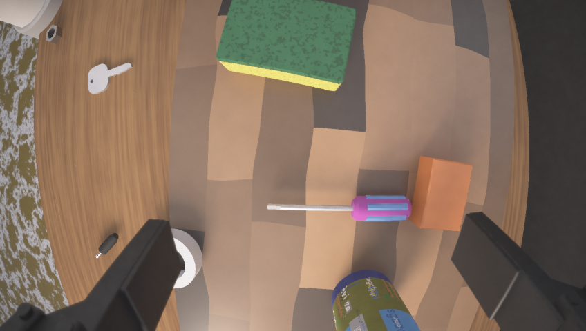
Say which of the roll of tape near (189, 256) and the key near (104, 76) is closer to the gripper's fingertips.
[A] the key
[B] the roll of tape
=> B
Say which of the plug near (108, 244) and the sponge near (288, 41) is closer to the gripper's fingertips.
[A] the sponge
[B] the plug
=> A
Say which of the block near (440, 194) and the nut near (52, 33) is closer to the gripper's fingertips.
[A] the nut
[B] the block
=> B
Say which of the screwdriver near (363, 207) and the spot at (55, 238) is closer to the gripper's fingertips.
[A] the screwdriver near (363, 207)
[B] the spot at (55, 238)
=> A
